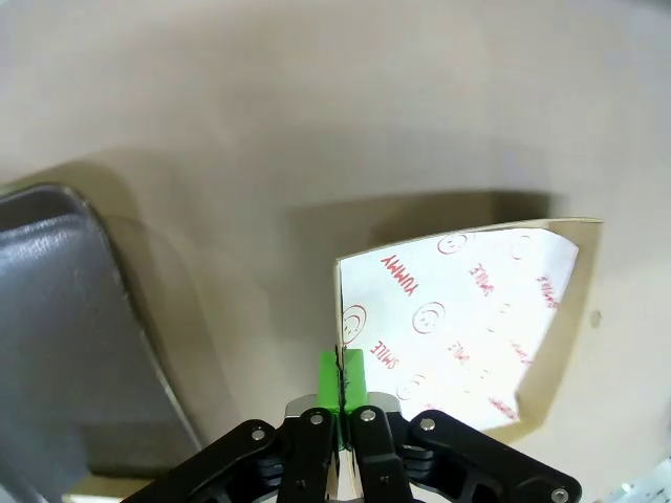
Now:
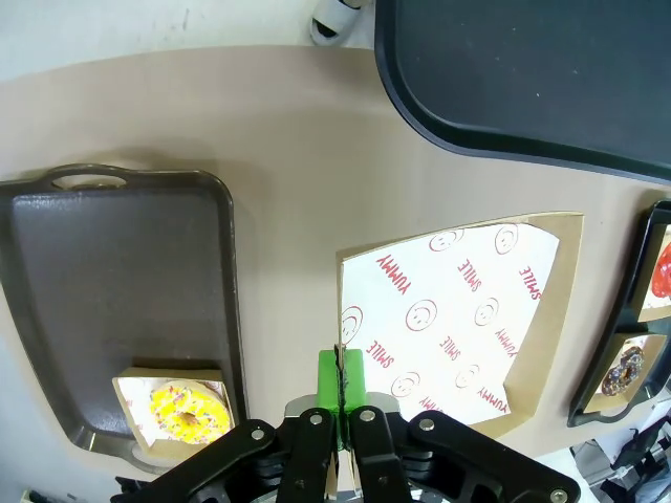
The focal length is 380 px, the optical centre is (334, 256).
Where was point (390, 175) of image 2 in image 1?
[431, 115]
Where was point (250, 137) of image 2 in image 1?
[134, 95]
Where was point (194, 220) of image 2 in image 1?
[79, 270]
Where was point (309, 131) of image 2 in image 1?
[245, 53]
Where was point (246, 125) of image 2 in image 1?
[125, 73]
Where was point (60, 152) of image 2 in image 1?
out of view
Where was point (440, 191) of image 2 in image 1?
[531, 136]
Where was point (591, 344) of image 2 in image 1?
out of view
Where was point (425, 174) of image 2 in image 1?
[498, 105]
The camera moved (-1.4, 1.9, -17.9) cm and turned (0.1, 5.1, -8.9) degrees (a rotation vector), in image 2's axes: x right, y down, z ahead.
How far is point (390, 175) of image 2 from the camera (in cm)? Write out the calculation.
Match in image 1: (431, 115)
Lens distortion: too large to triangulate
Depth ≈ 33.3 cm
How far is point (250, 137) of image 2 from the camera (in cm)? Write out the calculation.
Match in image 1: (134, 95)
Lens distortion: too large to triangulate
Depth ≈ 30.8 cm
